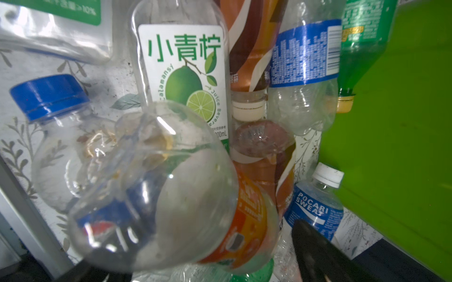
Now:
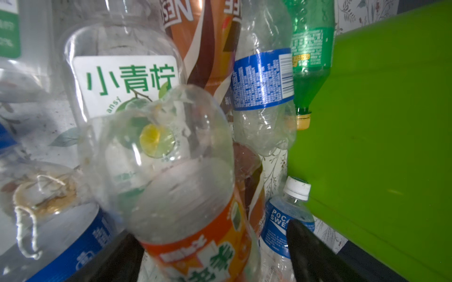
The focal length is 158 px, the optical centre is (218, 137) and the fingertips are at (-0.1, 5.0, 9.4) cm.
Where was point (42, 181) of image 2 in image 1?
[105, 137]
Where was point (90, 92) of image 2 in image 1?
[149, 58]
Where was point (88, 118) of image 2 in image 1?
[146, 82]
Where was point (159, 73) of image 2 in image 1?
[207, 43]
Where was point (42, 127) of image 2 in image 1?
[106, 91]
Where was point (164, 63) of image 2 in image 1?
[212, 33]
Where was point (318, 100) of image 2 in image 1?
[364, 81]
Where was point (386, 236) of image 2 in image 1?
[429, 234]
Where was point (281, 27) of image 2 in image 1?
out of view
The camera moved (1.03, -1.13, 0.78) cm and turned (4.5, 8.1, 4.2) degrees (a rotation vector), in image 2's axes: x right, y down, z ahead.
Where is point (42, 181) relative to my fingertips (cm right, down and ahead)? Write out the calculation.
In image 1: (105, 137)
Lens distortion: small
Corrected for the turn = (105, 137) rotated by (-4.5, -8.1, -4.2) degrees = (67, 160)
Parallax in x = 67 - 42 = 25 px
Pixels from centre = 67 - 218 = -151 px
Depth = (focal length · move right - pixels from centre · move ahead) / parallax = (158 · 1.03 - (-151) · 0.78) / 25 = (162.74 - (-117.78)) / 25 = 280.52 / 25 = 11.2 cm
Right of the camera ≈ -12.4 cm
Down from the camera ≈ 2.9 cm
Offset = (right, down, depth) - fingertips = (-12.4, 2.9, 11.2) - (-0.1, 5.0, 9.4) = (-12.3, -2.1, 1.8) cm
Between the fingers? no
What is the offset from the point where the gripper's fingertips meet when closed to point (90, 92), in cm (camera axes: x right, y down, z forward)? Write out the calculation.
In image 1: (149, 58)
Lens distortion: small
Corrected for the turn = (149, 58) rotated by (-4.5, -8.1, -4.2) degrees = (118, 74)
Parallax in x = 118 - 90 = 28 px
Pixels from centre = 118 - 218 = -100 px
Depth = (focal length · move right - pixels from centre · move ahead) / parallax = (158 · 1.03 - (-100) · 0.78) / 28 = (162.74 - (-78)) / 28 = 240.74 / 28 = 8.6 cm
Right of the camera ≈ -7.0 cm
Down from the camera ≈ -2.3 cm
Offset = (right, down, depth) - fingertips = (-7.0, -2.3, 8.6) - (-0.1, 5.0, 9.4) = (-6.9, -7.3, -0.8) cm
Between the fingers? no
